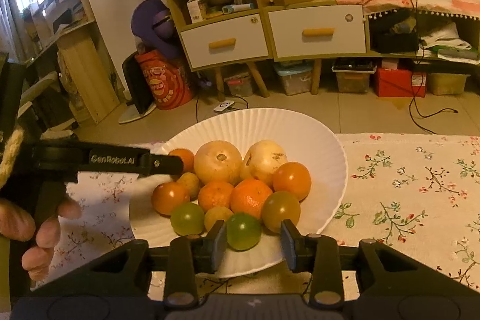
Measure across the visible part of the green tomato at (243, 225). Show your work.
Physical size ~ 2.8 cm
Opposite edges: (242, 212), (245, 250)
Apparent size = sqrt((245 - 242)**2 + (250 - 212)**2) = 38 px
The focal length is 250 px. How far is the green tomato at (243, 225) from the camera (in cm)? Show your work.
Depth = focal length * physical size / apparent size = 250 * 2.8 / 38 = 18.4 cm
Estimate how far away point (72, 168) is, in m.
0.116
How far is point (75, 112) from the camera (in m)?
1.470
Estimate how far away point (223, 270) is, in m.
0.156
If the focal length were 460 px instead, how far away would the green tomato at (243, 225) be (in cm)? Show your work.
Depth = focal length * physical size / apparent size = 460 * 2.8 / 38 = 33.9 cm
